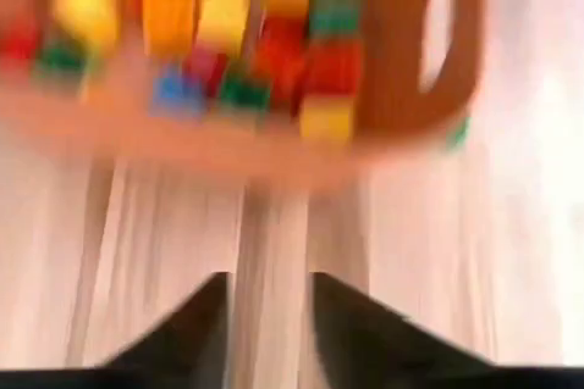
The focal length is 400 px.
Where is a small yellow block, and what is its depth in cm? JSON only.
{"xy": [326, 116], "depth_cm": 24.4}
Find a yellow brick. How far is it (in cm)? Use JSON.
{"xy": [213, 34], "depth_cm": 26.2}
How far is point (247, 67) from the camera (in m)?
0.261
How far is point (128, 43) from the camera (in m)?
0.280
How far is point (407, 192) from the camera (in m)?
0.278
